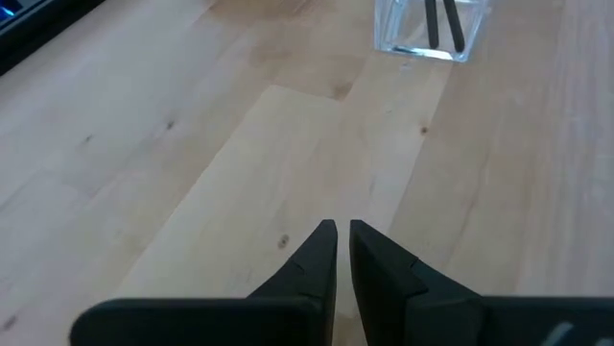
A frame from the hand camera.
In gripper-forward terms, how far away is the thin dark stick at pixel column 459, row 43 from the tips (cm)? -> It's 9.2 cm.
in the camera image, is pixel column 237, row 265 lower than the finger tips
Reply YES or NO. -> YES.
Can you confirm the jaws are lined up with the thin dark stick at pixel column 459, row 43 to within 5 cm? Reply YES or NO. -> NO
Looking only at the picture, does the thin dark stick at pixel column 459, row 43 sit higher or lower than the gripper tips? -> In the picture, the thin dark stick at pixel column 459, row 43 appears higher than the gripper tips.
